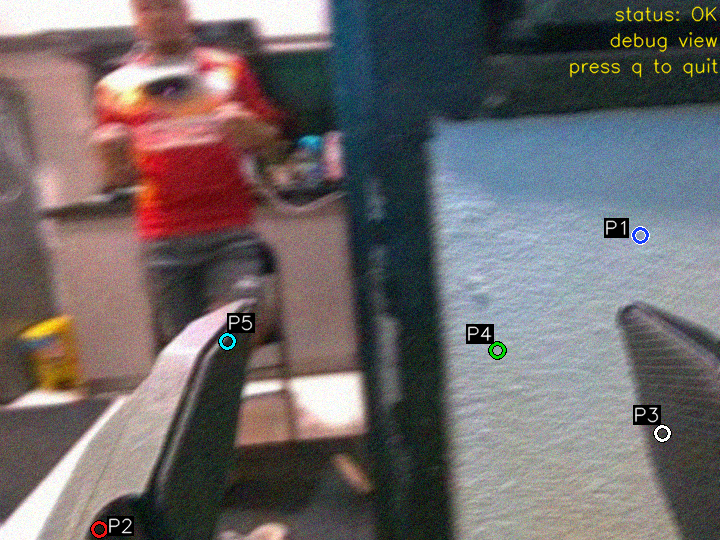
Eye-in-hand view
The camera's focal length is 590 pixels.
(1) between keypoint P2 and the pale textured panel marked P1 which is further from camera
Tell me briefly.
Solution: The pale textured panel marked P1.
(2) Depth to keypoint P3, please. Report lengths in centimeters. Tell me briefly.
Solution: Roughly 9.7 centimetres from the viewpoint.
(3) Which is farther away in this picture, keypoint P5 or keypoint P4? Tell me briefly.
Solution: Keypoint P4, I'd say.
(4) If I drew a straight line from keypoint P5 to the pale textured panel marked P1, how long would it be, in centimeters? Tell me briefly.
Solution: Around 21.2 centimetres.
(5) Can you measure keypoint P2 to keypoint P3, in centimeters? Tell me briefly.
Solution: Roughly 8.5 centimetres.
